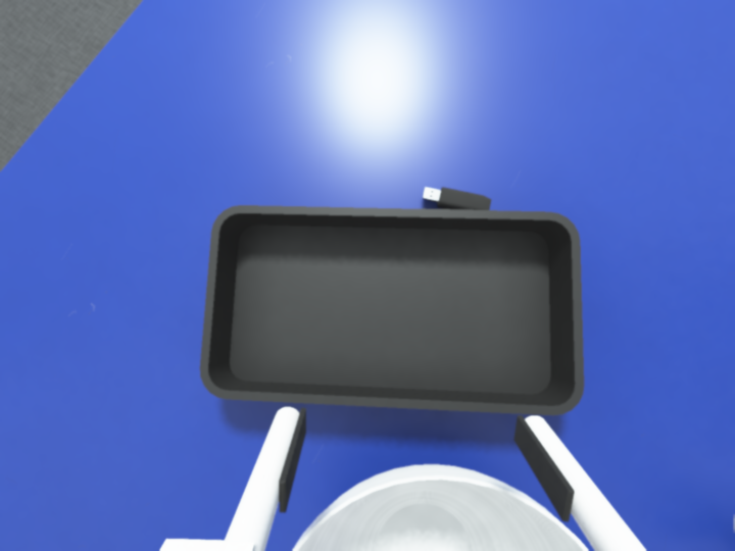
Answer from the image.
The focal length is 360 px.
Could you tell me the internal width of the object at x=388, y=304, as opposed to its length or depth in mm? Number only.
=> 116
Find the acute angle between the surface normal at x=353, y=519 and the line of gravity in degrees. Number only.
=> 48
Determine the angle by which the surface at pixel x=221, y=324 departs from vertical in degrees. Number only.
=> 0
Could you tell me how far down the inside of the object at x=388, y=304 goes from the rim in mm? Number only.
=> 32
